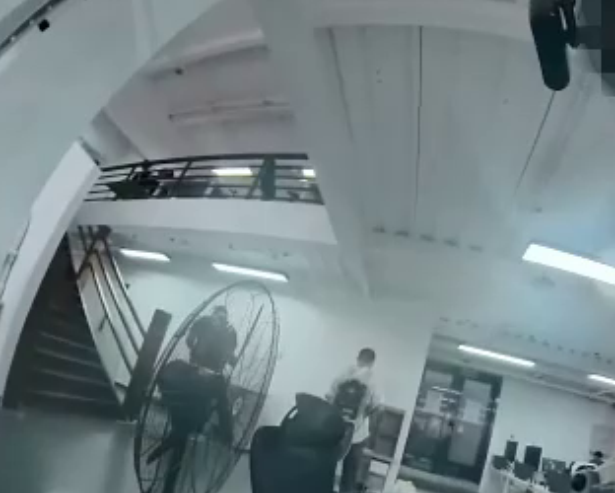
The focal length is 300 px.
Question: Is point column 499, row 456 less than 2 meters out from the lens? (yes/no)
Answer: no

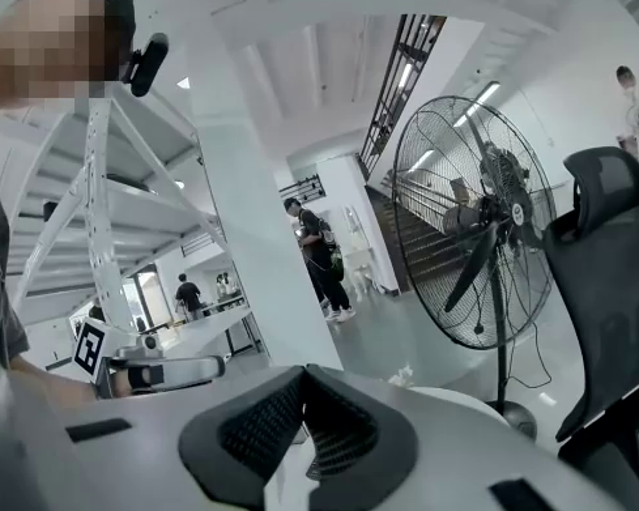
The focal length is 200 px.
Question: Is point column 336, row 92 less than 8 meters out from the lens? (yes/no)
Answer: yes

